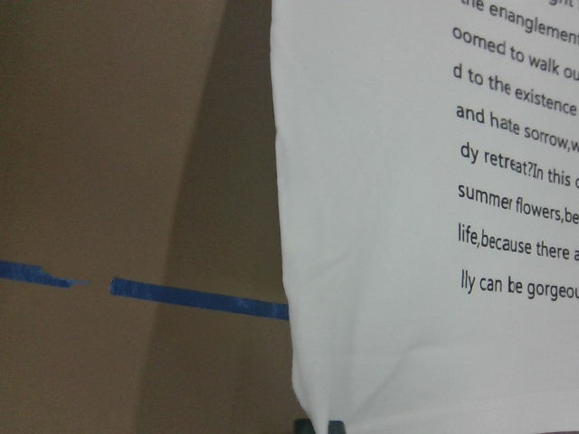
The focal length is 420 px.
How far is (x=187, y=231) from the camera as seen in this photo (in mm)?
244

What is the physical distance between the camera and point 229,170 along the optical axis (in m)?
0.244

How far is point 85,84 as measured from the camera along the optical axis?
226 millimetres

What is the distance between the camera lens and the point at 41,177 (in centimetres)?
22.2

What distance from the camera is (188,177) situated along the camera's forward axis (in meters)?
0.241

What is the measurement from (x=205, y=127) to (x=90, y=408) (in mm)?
167

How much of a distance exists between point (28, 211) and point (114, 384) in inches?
4.11

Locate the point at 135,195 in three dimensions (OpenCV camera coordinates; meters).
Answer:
(-0.087, -0.013, 0.237)

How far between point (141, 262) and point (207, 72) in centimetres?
11.3

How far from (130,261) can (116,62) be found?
0.358 feet

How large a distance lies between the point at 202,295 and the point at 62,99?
131 mm

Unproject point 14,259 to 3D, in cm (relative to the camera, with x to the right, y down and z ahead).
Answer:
(-14.5, 2.1, 22.0)

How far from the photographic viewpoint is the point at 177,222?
0.797ft

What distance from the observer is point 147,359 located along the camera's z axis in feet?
0.769

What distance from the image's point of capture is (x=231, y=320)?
0.245 m

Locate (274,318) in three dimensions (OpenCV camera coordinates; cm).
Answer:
(-0.9, 5.9, 25.1)

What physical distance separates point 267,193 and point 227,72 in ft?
0.236

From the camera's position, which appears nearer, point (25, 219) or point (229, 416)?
point (25, 219)

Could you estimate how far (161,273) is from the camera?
0.238 metres
